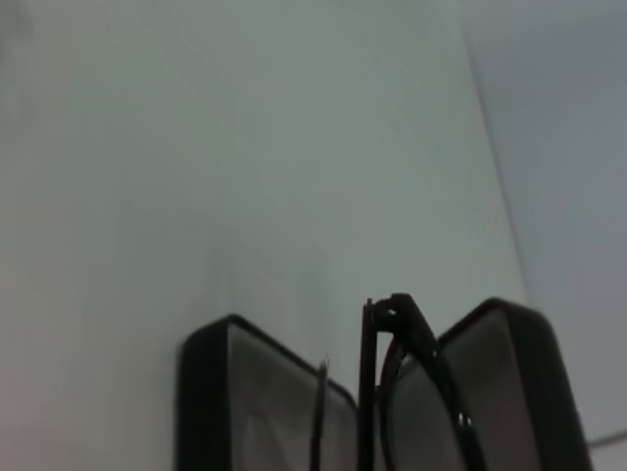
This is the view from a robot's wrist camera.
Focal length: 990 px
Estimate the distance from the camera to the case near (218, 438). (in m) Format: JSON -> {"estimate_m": 0.224}
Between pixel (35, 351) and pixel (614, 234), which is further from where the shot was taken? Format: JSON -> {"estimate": "pixel (614, 234)"}
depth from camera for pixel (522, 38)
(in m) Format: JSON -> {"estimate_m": 0.586}
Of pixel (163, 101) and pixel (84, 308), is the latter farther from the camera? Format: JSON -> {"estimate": false}
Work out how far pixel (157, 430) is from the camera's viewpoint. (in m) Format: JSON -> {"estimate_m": 0.226}
